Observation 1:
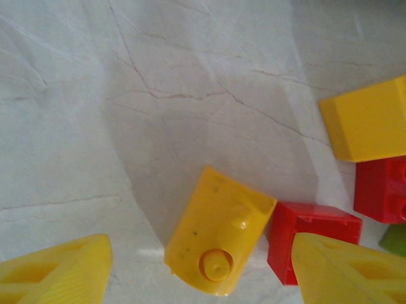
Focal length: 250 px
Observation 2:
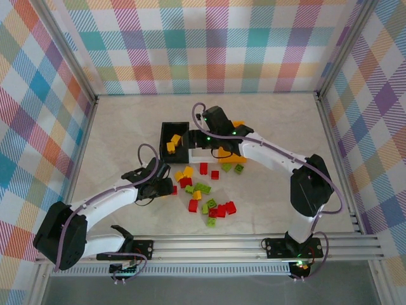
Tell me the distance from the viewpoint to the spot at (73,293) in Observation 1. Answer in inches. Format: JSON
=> {"result_in": 2.7}
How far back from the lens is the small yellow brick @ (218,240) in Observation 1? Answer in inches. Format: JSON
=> {"result_in": 3.7}
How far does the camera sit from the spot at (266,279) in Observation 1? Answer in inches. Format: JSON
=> {"result_in": 5.1}
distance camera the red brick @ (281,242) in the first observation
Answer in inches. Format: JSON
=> {"result_in": 4.4}
